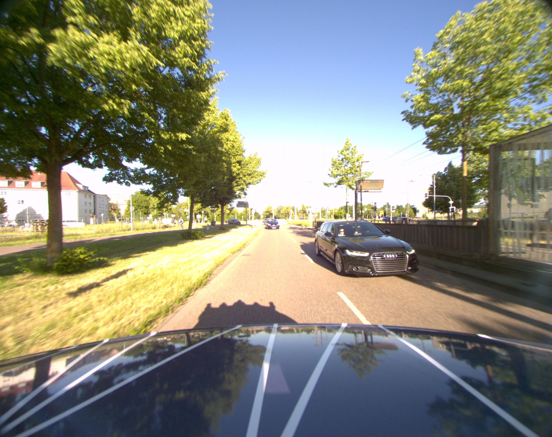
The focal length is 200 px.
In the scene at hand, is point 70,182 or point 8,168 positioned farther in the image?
point 70,182

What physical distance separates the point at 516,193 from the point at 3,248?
2201 centimetres

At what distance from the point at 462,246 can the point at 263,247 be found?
8.87 metres

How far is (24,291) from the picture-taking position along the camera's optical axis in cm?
493

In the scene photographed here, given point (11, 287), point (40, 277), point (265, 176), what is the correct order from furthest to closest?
point (265, 176), point (40, 277), point (11, 287)

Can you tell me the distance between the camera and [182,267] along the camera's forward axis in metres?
6.81

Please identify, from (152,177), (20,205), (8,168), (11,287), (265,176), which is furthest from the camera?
(20,205)

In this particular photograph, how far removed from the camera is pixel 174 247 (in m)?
11.7

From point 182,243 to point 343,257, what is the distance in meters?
11.5

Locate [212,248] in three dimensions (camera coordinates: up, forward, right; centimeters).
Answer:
(-159, 1052, -329)

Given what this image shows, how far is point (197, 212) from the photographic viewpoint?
77045 millimetres

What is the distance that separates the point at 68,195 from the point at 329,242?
9326cm

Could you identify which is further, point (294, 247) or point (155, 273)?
point (294, 247)

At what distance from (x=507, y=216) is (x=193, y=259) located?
9242 millimetres

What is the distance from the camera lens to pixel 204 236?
18.1 metres

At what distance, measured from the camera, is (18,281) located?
5.63 metres

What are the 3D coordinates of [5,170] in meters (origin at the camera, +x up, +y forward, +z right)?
(1.69, 7.21, -9.60)

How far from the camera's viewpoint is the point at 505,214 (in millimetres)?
4510

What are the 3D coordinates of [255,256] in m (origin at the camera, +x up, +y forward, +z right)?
(-1.78, 9.39, -0.99)

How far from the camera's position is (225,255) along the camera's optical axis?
8.58m

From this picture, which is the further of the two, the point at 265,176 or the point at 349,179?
the point at 265,176

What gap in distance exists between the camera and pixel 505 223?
454 centimetres

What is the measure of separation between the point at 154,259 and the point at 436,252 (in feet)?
33.7
